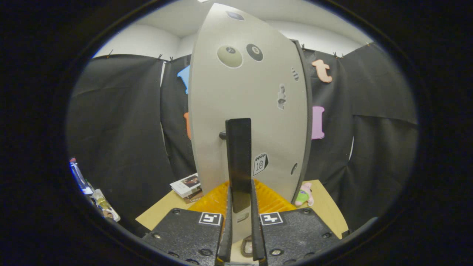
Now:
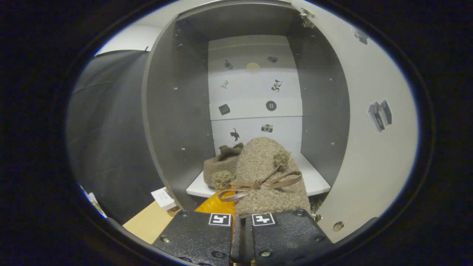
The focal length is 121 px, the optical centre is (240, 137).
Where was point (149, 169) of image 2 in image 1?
[162, 165]
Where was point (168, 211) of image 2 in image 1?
[184, 199]
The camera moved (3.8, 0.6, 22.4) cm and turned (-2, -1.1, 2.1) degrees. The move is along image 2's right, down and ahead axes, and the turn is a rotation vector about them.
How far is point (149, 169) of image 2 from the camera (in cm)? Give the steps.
In image 1: (162, 165)
Lens distortion: too large to triangulate
Depth ≈ 76.0 cm
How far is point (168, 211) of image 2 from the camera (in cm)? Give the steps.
In image 1: (184, 199)
Lens distortion: too large to triangulate
Depth ≈ 41.3 cm
